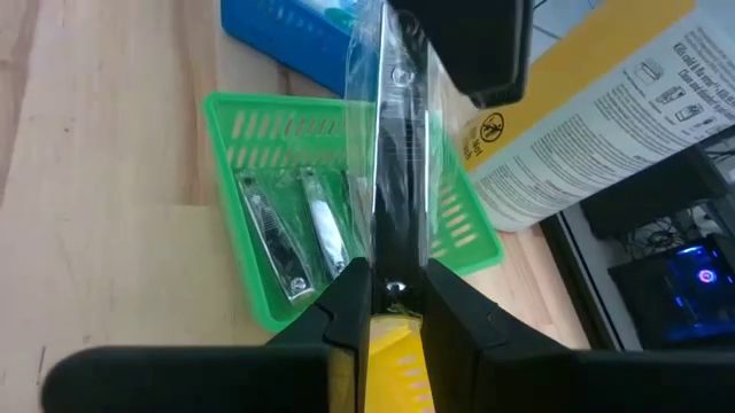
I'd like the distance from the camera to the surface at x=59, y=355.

approximately 145 millimeters

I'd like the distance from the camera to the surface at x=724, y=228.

approximately 1872 millimeters

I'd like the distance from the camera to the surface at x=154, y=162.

approximately 199 millimeters

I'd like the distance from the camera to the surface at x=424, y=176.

approximately 91 millimeters

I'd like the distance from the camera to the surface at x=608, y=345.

approximately 306 millimeters

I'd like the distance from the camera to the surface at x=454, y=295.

approximately 79 millimeters

